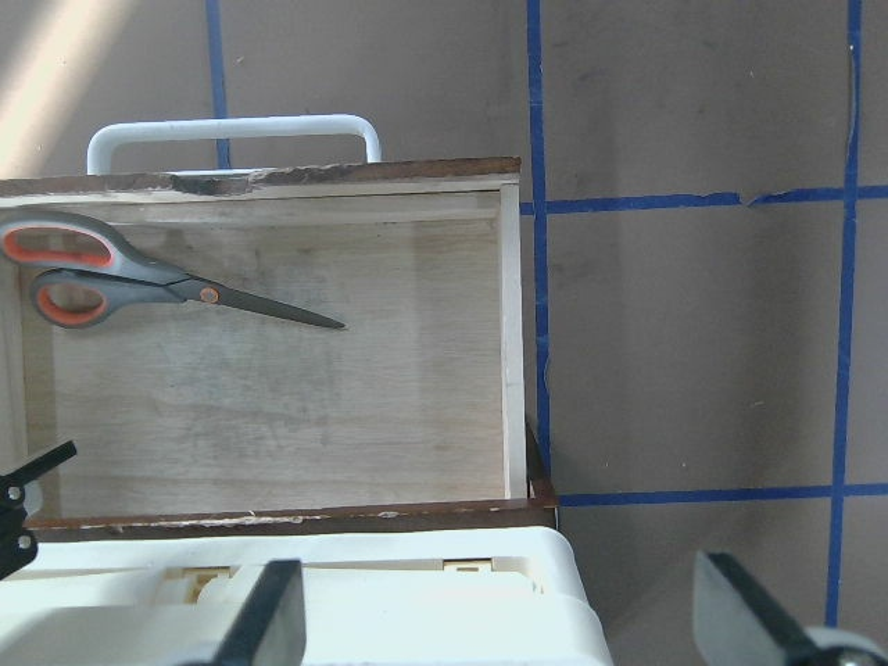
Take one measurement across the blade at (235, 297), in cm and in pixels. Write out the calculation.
Actual size ≈ 8.8 cm
Edge pixels: (174, 284), (325, 316)
Size in the image = sqrt((325 - 174)^2 + (316 - 284)^2) = 154 px
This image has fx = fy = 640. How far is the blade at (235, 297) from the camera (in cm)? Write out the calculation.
Distance from the camera = focal length * actual size / size in the image = 640 * 8.8 / 154 = 36.6 cm
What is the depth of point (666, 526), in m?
0.527
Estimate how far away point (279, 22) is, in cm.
48.4
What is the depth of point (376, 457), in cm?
39.9
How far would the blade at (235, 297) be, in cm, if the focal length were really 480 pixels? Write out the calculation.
Distance from the camera = focal length * actual size / size in the image = 480 * 8.8 / 154 = 27.4 cm
